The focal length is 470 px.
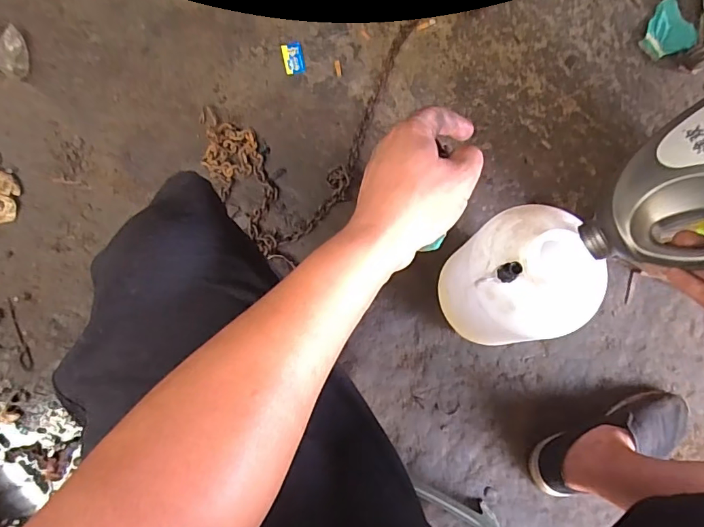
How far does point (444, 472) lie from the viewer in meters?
0.802

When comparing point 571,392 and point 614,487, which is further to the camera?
point 571,392

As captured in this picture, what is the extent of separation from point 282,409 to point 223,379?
0.038 m

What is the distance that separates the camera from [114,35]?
94.3 cm

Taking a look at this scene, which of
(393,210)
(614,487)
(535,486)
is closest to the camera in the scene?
(393,210)

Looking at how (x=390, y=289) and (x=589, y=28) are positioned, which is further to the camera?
(x=589, y=28)

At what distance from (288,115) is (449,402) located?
62.3 centimetres

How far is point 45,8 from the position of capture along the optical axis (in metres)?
0.951

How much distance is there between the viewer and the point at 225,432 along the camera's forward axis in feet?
0.809

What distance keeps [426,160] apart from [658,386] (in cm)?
78.1

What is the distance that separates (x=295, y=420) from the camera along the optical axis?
0.278m

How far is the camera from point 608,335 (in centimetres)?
85.4

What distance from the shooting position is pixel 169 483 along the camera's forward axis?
0.228m

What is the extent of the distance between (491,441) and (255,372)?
2.218 feet

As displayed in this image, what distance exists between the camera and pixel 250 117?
90.6cm

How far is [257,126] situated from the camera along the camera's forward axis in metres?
0.903

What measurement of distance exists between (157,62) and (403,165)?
2.683 feet

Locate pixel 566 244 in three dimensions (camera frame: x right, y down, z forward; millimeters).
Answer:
(270, -24, 586)

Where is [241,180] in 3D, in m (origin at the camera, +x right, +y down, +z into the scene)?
(-0.210, -0.159, 0.886)

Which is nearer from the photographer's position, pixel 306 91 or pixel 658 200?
pixel 658 200

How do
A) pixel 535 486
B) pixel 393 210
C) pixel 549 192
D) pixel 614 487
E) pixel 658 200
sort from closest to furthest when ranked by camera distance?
1. pixel 393 210
2. pixel 658 200
3. pixel 614 487
4. pixel 535 486
5. pixel 549 192

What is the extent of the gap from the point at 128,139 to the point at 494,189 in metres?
0.720

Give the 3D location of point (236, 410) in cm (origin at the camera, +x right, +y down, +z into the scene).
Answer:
(-6.2, 8.0, 25.2)
